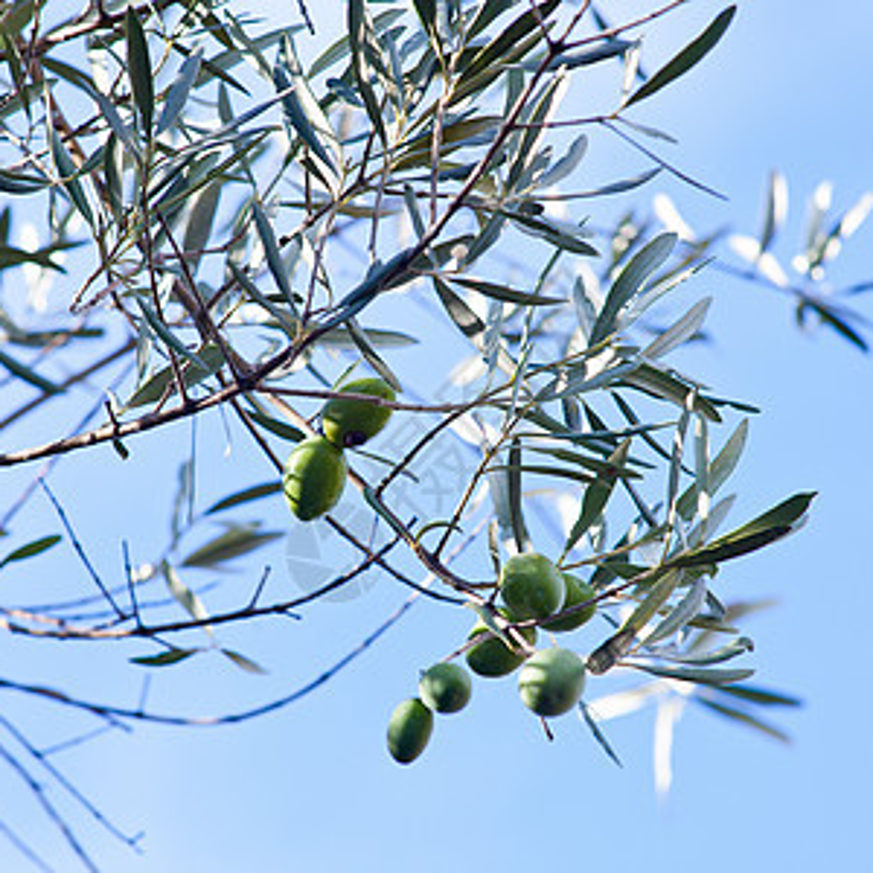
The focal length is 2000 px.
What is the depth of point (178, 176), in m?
0.57
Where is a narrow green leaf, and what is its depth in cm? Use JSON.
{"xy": [752, 533], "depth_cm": 52.0}
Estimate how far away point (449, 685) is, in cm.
59.3
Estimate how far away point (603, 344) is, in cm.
54.3
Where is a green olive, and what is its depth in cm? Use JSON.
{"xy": [315, 478], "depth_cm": 57.0}
